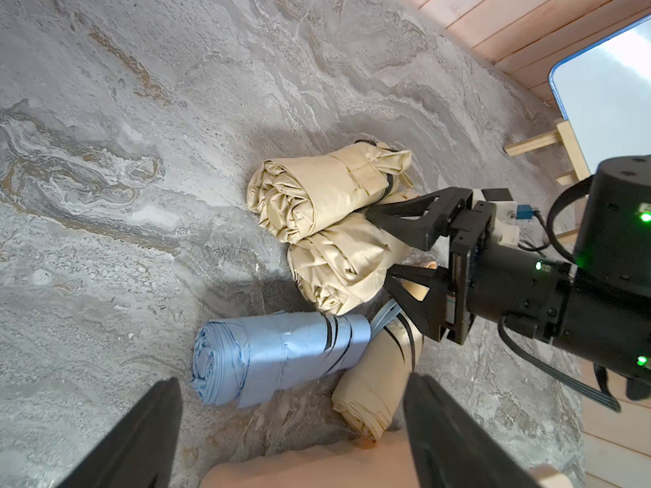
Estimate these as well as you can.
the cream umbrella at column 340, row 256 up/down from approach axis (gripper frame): Down 66 mm.
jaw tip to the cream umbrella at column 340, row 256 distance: 174 mm.
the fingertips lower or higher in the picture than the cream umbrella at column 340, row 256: Lower.
